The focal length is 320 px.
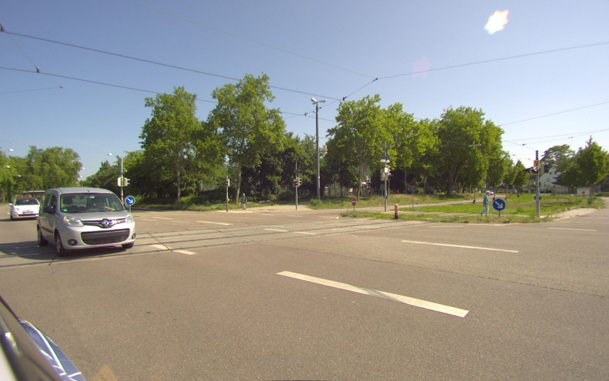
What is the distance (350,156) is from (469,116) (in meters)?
25.4

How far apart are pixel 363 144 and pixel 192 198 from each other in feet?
78.5

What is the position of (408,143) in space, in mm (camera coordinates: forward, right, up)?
(43740, 15069, 6112)

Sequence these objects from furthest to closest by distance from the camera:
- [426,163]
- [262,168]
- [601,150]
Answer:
1. [426,163]
2. [262,168]
3. [601,150]

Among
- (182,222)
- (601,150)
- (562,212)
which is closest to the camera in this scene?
(182,222)

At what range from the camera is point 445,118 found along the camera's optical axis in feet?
196

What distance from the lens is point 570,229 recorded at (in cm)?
1170

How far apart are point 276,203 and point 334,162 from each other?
15483 mm

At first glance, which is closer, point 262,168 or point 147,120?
point 147,120

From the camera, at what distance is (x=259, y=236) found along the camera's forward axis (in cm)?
1098

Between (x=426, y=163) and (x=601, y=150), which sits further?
(x=426, y=163)

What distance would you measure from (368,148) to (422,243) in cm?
2914

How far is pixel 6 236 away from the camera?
1195cm

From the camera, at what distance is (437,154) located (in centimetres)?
5353

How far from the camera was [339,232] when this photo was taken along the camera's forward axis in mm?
12130

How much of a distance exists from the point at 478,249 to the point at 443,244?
891 mm

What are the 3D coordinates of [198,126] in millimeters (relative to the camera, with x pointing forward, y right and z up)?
(42265, -13549, 8189)

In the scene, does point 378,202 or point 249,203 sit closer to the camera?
point 249,203

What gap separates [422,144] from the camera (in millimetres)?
46060

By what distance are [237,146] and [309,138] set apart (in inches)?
692

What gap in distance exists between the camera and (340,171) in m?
50.0

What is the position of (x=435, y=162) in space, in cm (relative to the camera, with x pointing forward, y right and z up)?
(5410, 2321, 451)

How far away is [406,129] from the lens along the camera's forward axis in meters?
42.9
